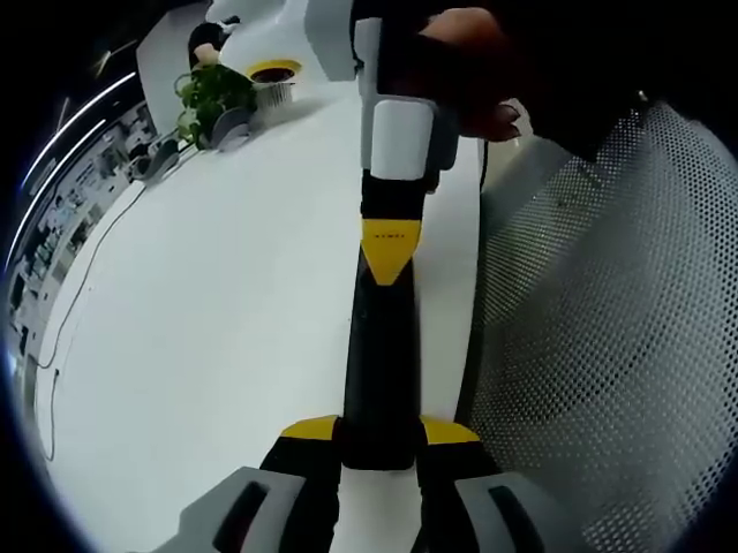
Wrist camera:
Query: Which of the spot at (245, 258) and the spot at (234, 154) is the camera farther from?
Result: spot at (234, 154)
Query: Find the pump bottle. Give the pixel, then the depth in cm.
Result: no pump bottle in this image
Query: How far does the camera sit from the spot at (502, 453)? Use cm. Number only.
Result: 10.5
